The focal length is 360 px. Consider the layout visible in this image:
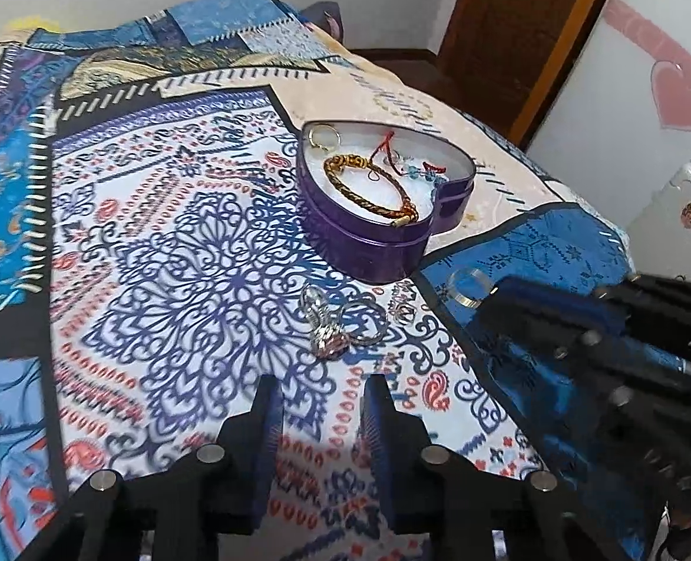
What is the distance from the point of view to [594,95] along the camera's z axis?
2.645 ft

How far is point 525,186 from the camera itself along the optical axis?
0.780ft

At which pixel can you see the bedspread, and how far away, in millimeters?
(182, 281), 151 millimeters

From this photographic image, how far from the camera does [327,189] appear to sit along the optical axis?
0.153m

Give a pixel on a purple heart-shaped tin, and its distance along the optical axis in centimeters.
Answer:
[371, 243], 15.1 centimeters

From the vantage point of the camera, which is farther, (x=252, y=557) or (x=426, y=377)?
(x=426, y=377)

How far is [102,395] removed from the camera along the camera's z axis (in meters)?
0.105

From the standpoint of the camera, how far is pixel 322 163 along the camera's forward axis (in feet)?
0.575

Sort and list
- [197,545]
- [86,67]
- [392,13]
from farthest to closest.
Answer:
[392,13], [86,67], [197,545]

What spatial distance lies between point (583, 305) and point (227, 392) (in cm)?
13.9

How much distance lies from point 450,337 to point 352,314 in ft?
0.149

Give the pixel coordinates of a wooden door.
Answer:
(530,5)

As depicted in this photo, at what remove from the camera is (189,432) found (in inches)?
4.17

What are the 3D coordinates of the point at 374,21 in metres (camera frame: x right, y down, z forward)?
(0.169, -1.343, 1.526)

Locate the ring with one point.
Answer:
(468,288)

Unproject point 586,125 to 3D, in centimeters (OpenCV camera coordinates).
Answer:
(76.3, -49.4, 88.0)

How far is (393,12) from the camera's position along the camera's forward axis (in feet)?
4.982

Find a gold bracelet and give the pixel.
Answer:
[371, 193]

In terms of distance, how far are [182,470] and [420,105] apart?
31.6cm

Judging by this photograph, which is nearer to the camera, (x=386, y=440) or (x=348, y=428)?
(x=386, y=440)

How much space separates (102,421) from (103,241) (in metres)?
0.101

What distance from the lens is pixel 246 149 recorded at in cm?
21.7
